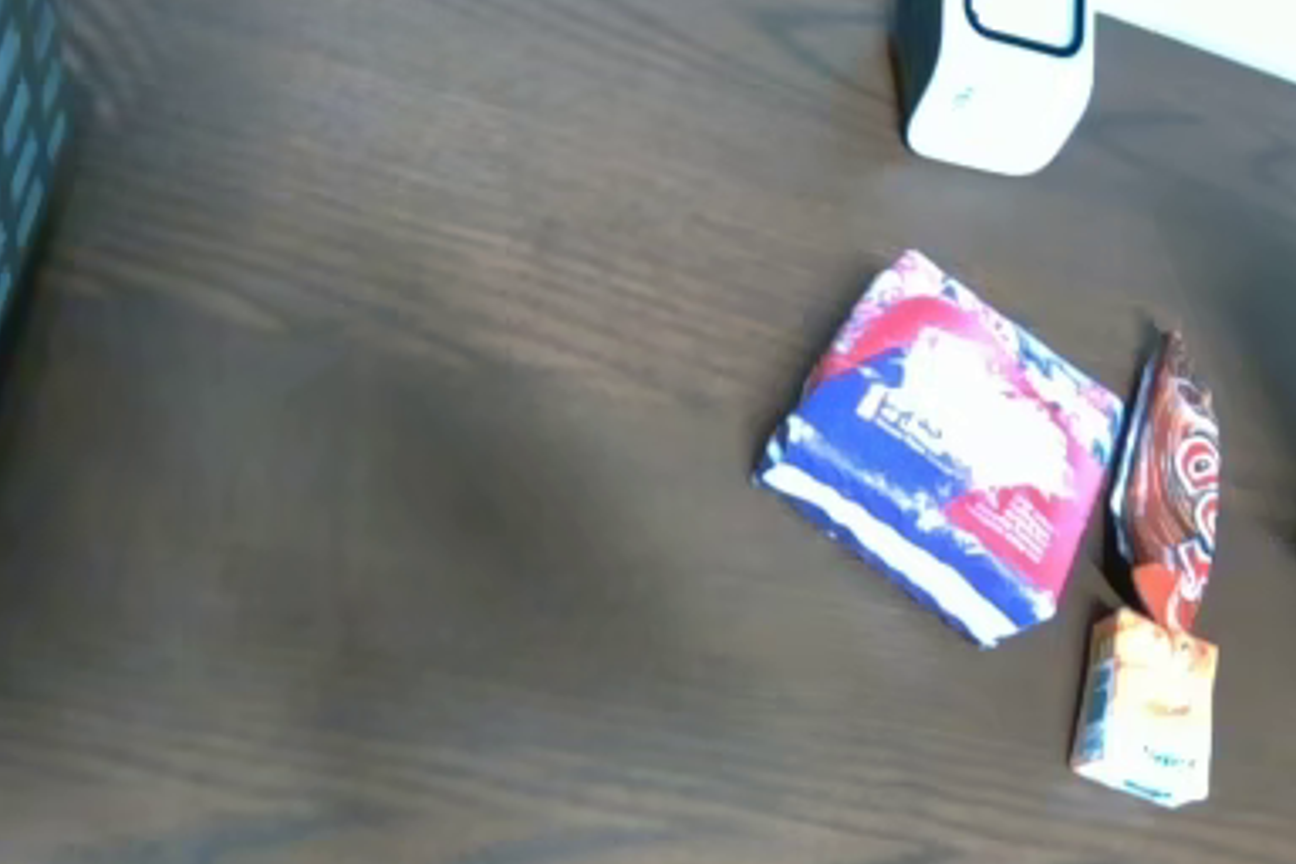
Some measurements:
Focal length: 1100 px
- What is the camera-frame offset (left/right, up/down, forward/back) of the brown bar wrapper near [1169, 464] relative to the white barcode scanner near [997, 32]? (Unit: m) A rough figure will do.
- Right: 0.08 m, down: 0.21 m, back: 0.01 m
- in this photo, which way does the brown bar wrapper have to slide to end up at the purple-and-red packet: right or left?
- Left
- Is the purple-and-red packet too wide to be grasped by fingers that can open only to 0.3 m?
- Nope
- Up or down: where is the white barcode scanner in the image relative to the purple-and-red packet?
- Up
